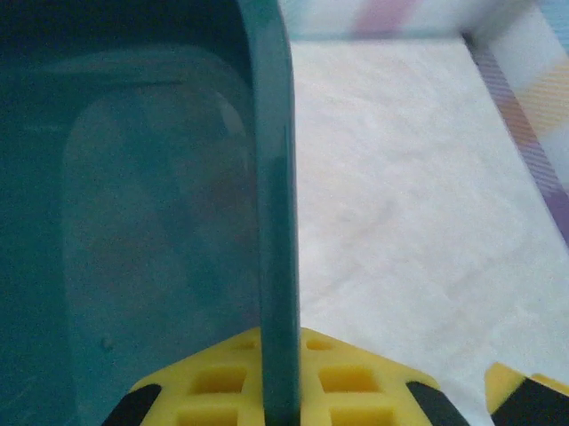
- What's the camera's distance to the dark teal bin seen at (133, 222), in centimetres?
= 14.0
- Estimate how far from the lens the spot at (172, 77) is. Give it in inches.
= 5.5
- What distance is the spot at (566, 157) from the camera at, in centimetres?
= 52.7
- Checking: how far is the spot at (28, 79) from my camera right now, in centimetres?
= 14.5
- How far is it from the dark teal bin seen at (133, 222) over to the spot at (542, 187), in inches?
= 22.6
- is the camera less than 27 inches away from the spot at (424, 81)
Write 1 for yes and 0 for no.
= 1
